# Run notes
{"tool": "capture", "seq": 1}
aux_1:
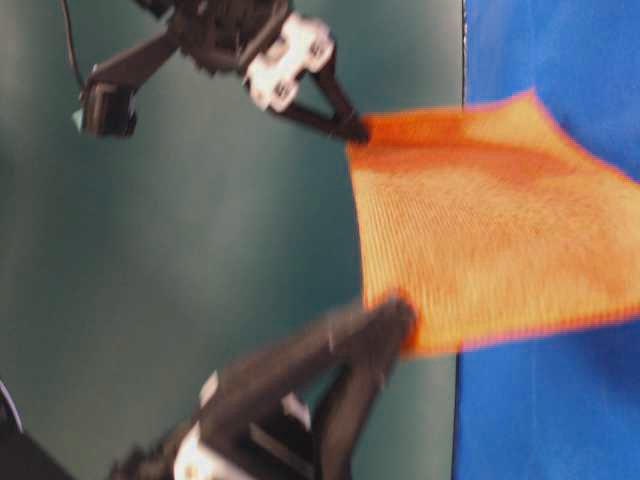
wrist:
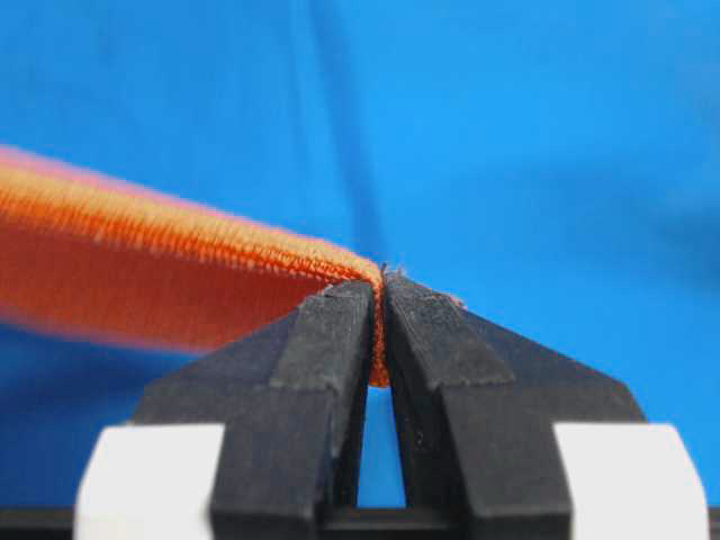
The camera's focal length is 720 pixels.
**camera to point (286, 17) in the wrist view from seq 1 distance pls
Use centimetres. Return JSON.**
{"answer_cm": 39.2}

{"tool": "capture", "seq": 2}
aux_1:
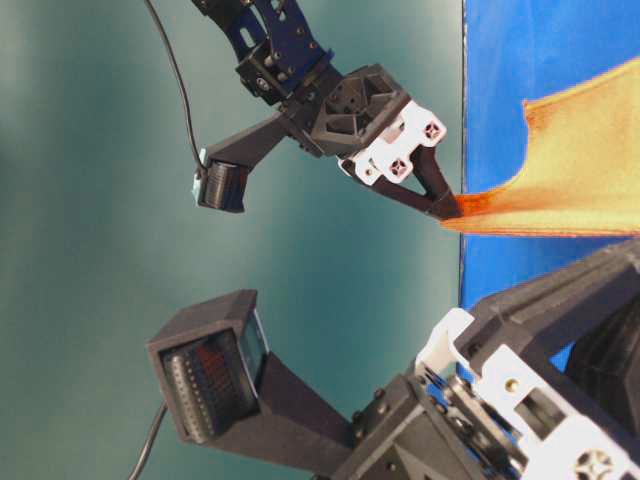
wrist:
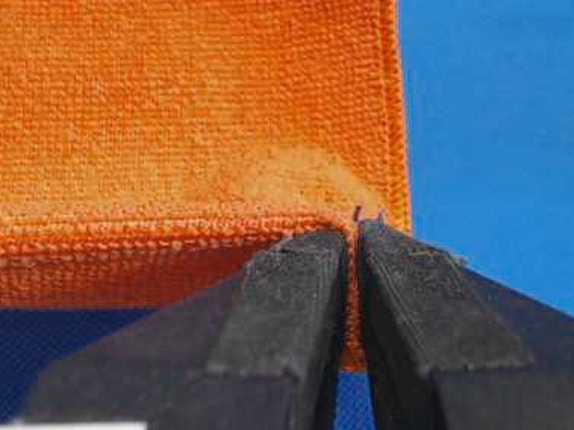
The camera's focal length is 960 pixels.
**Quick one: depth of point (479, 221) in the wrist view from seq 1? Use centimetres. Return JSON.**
{"answer_cm": 35.3}

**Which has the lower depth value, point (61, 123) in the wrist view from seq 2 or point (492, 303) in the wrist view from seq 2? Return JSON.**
{"answer": "point (492, 303) in the wrist view from seq 2"}

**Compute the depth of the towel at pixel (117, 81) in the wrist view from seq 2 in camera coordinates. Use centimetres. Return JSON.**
{"answer_cm": 22.7}

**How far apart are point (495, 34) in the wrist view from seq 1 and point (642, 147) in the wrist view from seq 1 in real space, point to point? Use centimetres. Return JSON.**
{"answer_cm": 10.0}

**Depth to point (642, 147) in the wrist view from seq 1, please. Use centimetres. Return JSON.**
{"answer_cm": 36.9}

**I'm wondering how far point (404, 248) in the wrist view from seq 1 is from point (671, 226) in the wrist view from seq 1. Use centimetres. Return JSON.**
{"answer_cm": 13.3}

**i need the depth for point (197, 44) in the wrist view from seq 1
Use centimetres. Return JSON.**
{"answer_cm": 38.4}

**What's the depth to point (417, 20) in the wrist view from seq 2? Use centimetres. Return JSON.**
{"answer_cm": 25.0}

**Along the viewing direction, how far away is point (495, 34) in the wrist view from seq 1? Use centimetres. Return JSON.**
{"answer_cm": 39.2}

